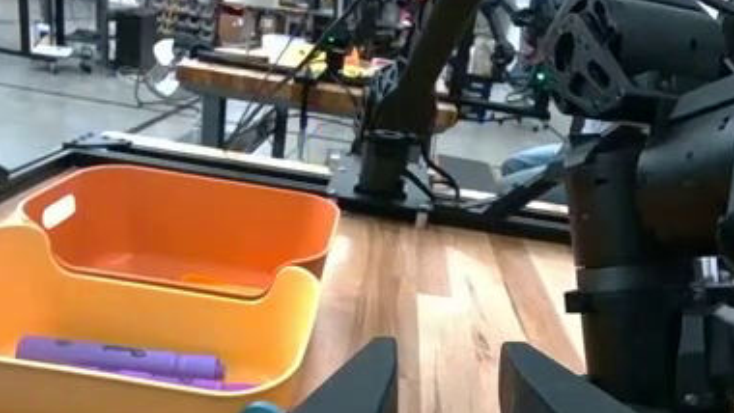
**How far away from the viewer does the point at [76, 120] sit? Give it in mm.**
3464 millimetres

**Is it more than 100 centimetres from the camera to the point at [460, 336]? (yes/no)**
no

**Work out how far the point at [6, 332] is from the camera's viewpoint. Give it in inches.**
15.5 inches

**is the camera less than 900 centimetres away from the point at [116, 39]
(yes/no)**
yes

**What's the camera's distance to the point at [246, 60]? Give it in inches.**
53.7 inches

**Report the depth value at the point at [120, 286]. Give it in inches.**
15.9 inches

